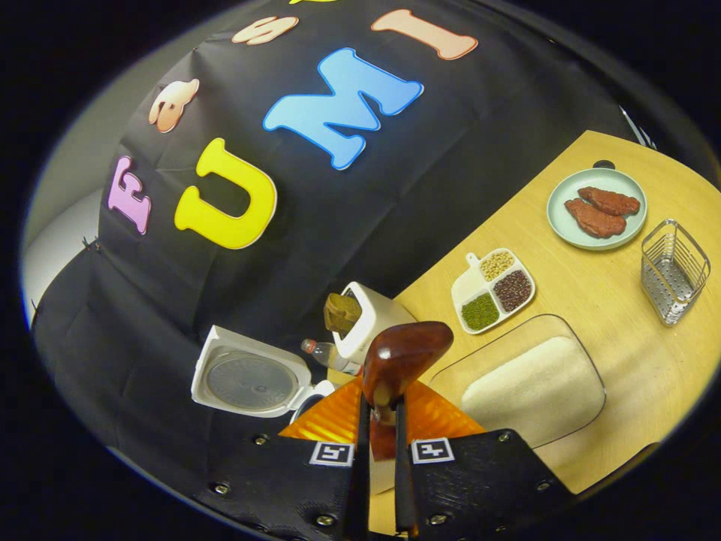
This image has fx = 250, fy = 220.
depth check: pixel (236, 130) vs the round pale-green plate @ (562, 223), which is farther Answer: Pixel (236, 130) is the farther one.
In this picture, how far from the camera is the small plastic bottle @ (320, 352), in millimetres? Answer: It's about 462 mm away.
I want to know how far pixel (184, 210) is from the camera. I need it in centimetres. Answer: It's roughly 57.1 cm from the lens.
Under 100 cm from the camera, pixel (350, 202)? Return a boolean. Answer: True
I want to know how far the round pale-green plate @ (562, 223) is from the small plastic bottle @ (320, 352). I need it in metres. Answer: 0.552 m or so.
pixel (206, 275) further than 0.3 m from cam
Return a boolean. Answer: True
